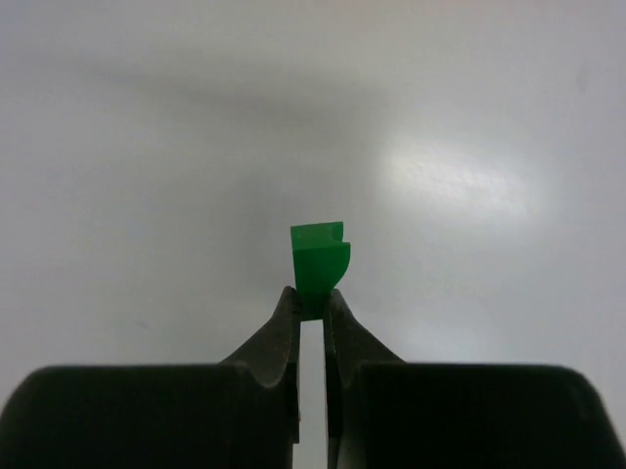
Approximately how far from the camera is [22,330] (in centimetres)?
28.3

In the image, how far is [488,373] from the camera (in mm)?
34

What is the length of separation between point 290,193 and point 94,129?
132mm

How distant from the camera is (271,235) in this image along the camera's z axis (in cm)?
25.0

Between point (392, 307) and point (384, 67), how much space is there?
149 mm

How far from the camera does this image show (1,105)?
24.3 centimetres

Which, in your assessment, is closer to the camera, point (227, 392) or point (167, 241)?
point (227, 392)

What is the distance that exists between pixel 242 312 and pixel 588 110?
245mm

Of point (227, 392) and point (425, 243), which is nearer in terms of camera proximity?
point (227, 392)

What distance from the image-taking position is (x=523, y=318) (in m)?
0.250

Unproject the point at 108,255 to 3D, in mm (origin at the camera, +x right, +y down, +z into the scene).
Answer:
(-144, 13, 263)

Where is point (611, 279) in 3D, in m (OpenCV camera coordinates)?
(0.185, 0.027, 0.239)

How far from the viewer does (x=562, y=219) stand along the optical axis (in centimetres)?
23.3

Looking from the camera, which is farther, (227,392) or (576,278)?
(576,278)

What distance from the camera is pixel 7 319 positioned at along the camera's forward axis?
282 millimetres

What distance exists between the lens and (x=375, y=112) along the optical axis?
22.6cm

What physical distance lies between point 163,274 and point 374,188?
0.153m

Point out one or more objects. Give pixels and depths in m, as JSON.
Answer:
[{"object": "green lego", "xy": [320, 259], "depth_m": 0.129}]
